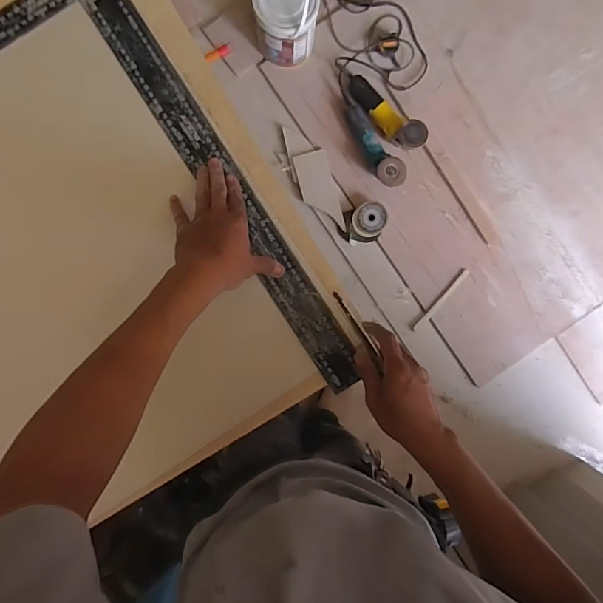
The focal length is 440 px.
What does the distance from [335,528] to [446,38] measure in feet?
4.59

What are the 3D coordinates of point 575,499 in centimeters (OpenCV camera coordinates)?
(75.1, 54.4, 119.8)

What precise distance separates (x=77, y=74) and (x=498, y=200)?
1155 mm

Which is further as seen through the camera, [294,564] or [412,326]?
[412,326]

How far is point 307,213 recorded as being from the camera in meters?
1.32

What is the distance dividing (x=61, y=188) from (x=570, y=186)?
1.43 m

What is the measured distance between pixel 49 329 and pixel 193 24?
1.14 m

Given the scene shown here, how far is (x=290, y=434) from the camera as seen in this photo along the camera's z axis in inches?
31.71

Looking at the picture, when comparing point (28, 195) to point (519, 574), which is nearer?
point (519, 574)

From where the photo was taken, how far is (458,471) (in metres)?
0.45

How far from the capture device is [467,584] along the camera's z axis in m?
0.29

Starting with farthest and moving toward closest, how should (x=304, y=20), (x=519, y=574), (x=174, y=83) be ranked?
(x=304, y=20) > (x=174, y=83) > (x=519, y=574)

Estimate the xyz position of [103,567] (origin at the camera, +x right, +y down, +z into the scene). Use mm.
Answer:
(-524, 703, 1152)

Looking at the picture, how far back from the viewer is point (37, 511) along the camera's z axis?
27.3 centimetres

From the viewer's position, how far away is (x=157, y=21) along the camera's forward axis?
0.52m

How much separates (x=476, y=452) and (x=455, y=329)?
14.92 inches

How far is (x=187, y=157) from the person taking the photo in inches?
20.88

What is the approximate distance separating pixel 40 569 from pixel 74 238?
1.388 feet

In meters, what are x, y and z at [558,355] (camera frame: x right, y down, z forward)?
(0.805, 0.170, 1.370)

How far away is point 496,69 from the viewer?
1339 millimetres

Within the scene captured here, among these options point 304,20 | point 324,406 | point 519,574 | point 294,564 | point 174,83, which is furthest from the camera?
point 324,406

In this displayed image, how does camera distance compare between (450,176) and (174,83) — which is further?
(450,176)

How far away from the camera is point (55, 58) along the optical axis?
523 millimetres
